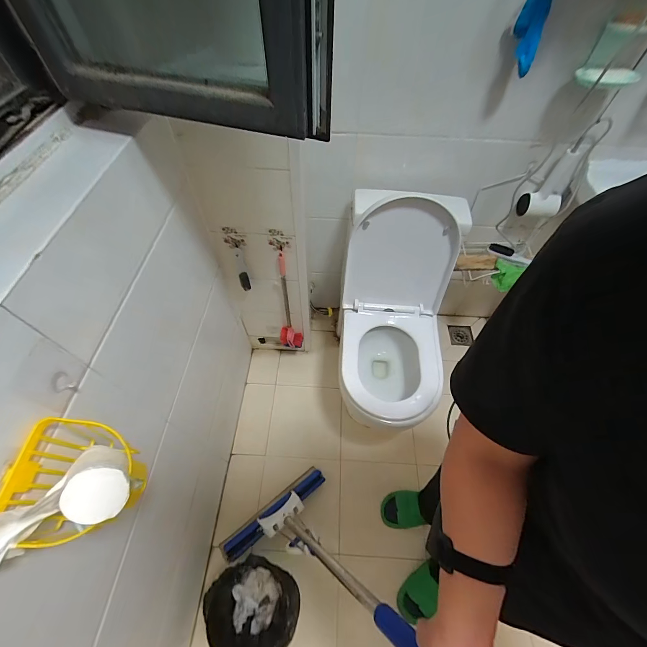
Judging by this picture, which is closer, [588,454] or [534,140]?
[588,454]

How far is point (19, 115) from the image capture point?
18.60 inches

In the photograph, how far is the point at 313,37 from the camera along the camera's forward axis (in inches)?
13.31

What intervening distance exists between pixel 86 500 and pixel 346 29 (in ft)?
2.209

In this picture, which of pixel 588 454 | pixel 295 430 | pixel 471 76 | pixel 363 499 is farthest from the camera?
pixel 295 430

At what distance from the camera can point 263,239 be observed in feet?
3.010

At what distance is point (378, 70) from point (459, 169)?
16.95 inches

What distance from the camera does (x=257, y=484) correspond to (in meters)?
1.225

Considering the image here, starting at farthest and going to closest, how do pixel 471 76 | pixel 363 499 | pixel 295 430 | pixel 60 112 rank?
pixel 295 430
pixel 363 499
pixel 471 76
pixel 60 112

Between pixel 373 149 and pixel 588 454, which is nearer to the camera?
pixel 588 454

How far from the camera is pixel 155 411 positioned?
984mm

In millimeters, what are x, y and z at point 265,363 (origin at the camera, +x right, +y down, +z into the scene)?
(-277, 189, 1460)

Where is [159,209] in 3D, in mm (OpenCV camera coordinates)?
(-375, -259, 698)

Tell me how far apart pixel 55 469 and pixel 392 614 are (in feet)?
1.769

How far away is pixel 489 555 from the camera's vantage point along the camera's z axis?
33.1cm

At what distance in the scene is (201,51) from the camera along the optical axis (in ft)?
2.268

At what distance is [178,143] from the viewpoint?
2.232 feet

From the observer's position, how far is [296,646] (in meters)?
0.914

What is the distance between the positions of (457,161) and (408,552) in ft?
4.276

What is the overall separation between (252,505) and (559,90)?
63.16 inches

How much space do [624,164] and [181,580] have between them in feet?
6.293

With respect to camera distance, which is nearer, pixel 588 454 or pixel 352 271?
pixel 588 454

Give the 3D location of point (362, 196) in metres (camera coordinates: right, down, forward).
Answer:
(0.130, -0.421, 1.017)
